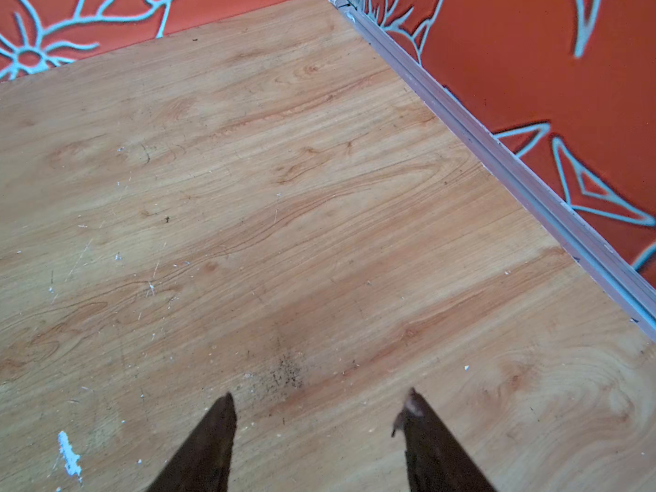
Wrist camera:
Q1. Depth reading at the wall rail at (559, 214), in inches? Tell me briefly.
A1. Estimated at 12.9 inches.

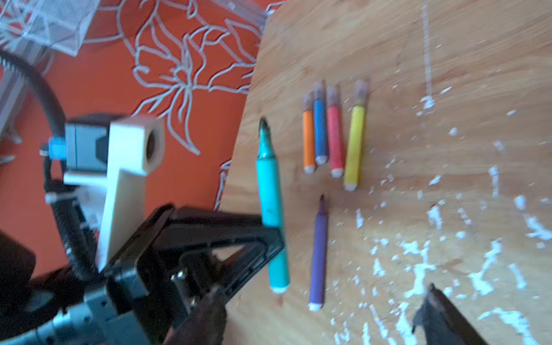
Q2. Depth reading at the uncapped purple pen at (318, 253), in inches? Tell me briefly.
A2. Estimated at 14.9 inches.

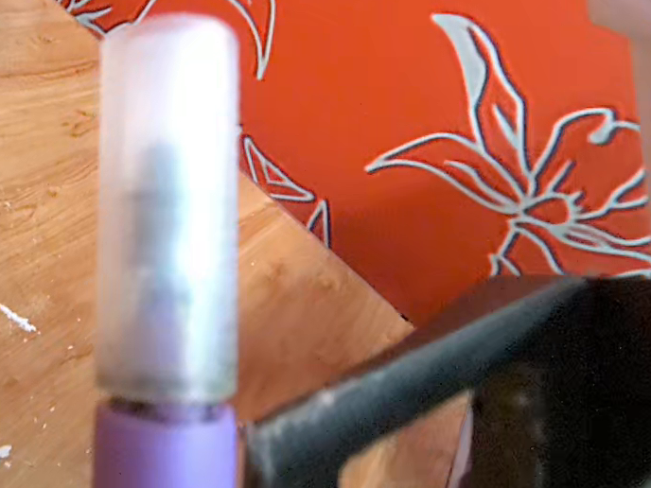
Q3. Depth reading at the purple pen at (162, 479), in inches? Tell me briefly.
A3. Estimated at 2.3 inches.

